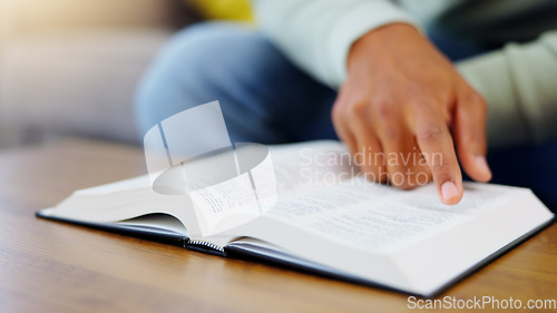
1. Figure out the length of the open book at pixel <328, 222>.
About 29.0 cm
